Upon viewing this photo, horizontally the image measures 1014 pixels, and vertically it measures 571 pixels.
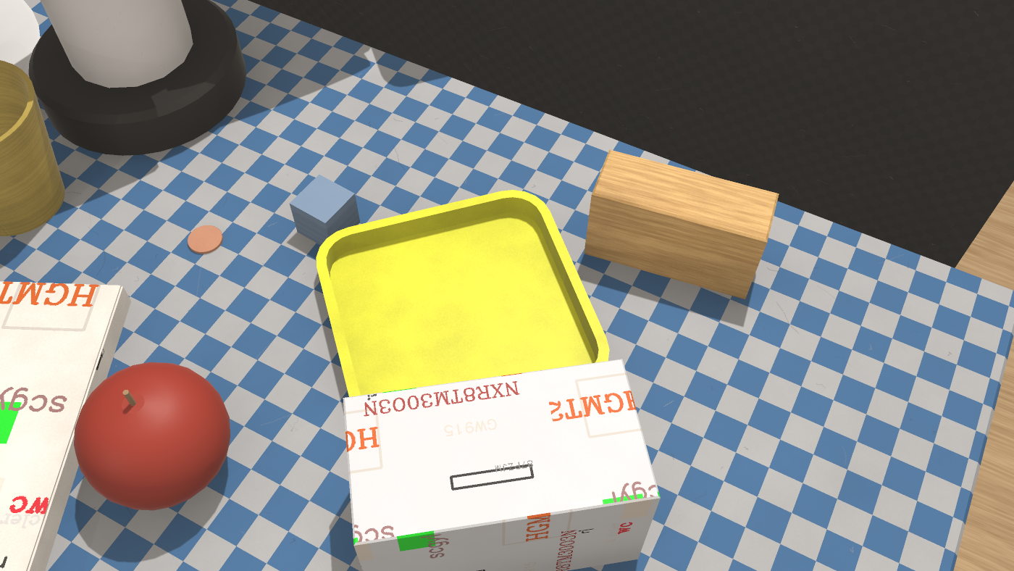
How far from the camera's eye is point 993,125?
2.435 ft

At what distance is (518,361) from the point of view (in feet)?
1.644

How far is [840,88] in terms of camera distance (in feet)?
2.573

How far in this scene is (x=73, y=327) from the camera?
49.7 cm

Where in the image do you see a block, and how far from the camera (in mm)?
(679, 223), 497 mm

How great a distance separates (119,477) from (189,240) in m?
0.176

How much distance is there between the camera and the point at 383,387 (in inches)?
19.35

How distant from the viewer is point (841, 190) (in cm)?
86.6

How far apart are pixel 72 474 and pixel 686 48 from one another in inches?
23.84

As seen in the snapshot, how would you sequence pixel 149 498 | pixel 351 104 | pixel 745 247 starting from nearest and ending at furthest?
pixel 149 498 < pixel 745 247 < pixel 351 104

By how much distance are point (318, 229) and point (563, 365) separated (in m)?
0.160

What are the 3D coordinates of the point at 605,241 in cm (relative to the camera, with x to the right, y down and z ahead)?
(5.6, -2.5, 53.0)

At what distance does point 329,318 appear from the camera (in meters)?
0.499

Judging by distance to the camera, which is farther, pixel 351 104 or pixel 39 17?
pixel 39 17

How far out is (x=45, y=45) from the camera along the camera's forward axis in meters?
0.594

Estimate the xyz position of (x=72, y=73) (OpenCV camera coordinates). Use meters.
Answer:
(-0.268, -0.131, 0.579)

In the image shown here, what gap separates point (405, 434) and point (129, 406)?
0.126 metres

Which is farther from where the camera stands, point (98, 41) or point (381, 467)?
point (98, 41)

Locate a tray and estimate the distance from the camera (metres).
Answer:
(456,296), 0.525 metres
